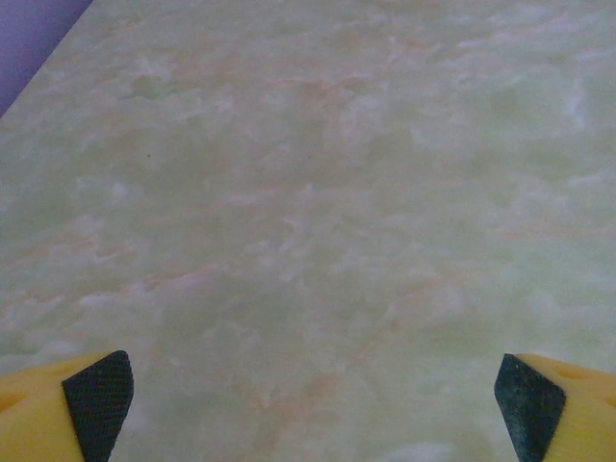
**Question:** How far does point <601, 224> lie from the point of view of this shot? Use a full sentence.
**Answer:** The camera sees point <601, 224> at a depth of 17.0cm.

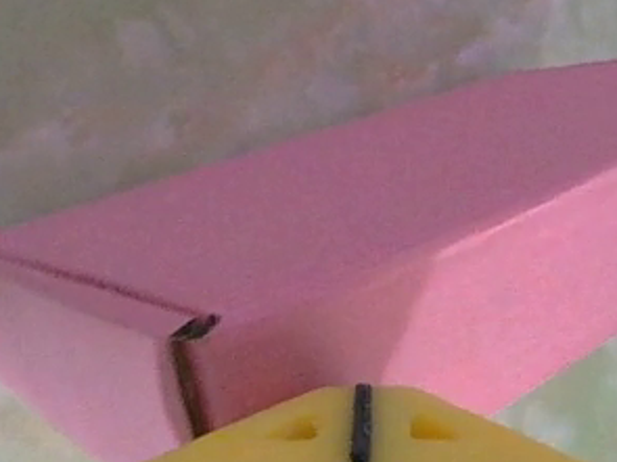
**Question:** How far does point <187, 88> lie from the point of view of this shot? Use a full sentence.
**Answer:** The camera sees point <187, 88> at a depth of 23.6cm.

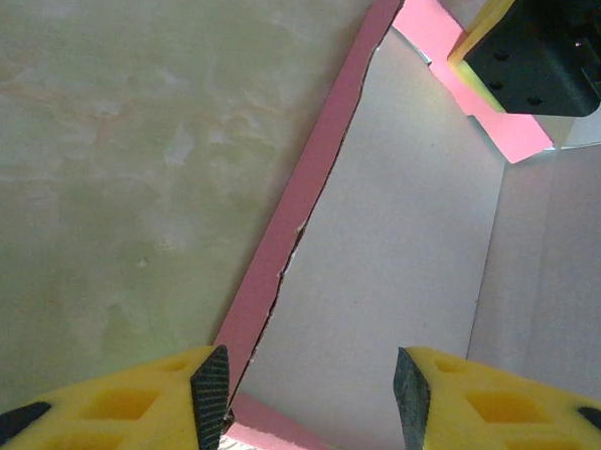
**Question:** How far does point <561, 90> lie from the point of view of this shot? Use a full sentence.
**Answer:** The camera sees point <561, 90> at a depth of 15.7cm.

